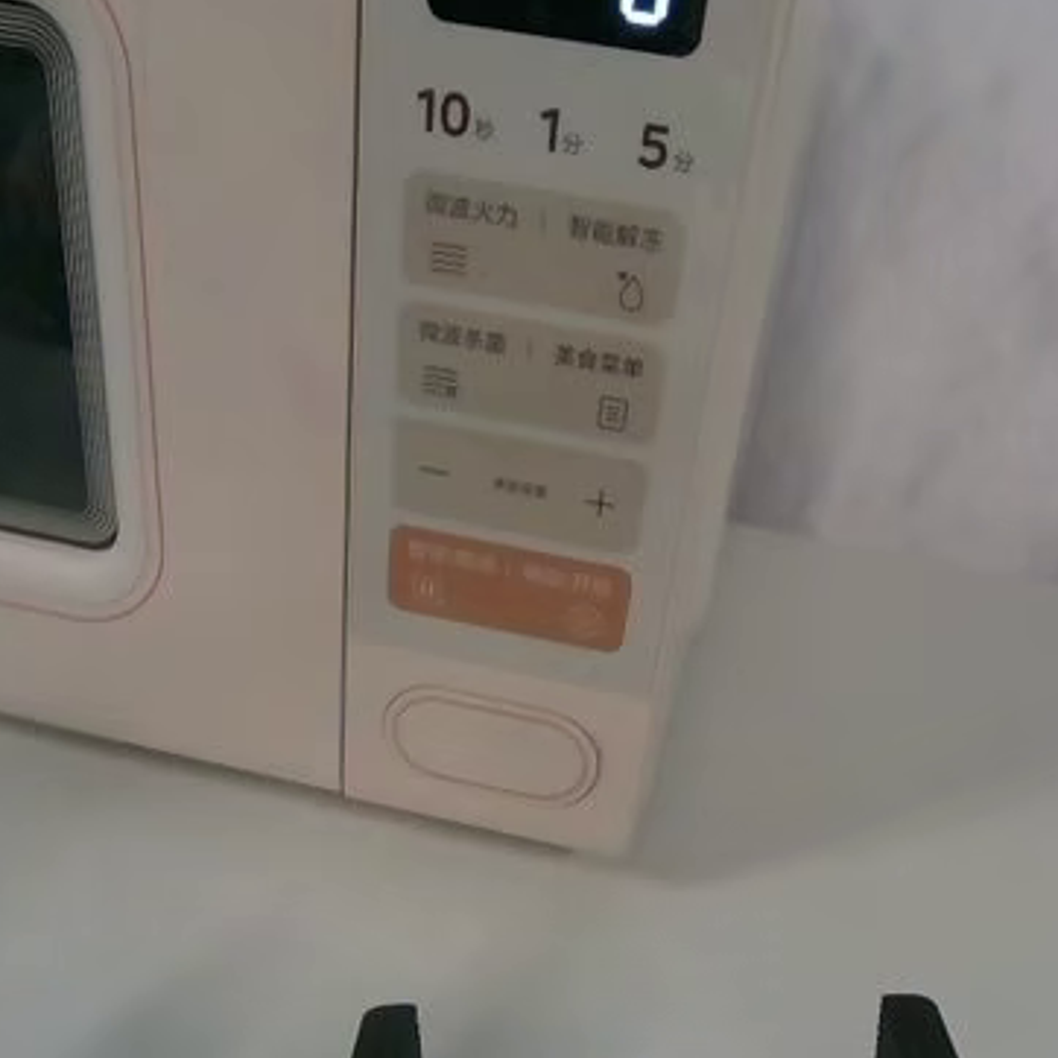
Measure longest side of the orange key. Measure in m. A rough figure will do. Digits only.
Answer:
0.06
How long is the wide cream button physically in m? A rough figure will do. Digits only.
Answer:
0.06
